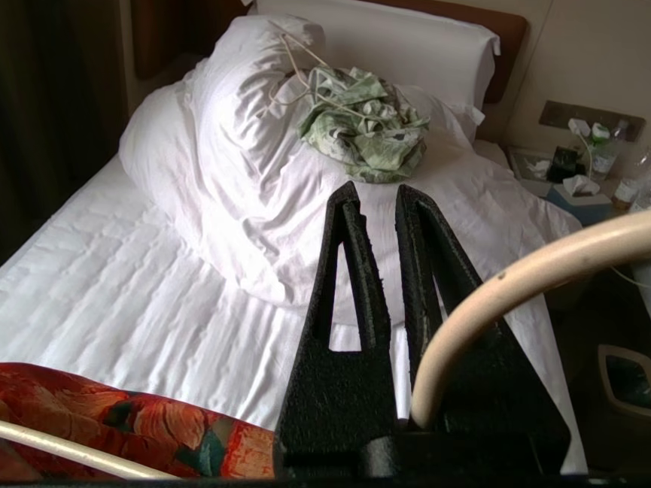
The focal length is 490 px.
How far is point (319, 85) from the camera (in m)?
0.997
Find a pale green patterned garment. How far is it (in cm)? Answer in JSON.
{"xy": [363, 126], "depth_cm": 94.9}
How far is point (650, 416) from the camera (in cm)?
126.2
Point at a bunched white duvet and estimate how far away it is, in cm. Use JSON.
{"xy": [238, 171], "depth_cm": 98.6}
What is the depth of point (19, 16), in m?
1.661
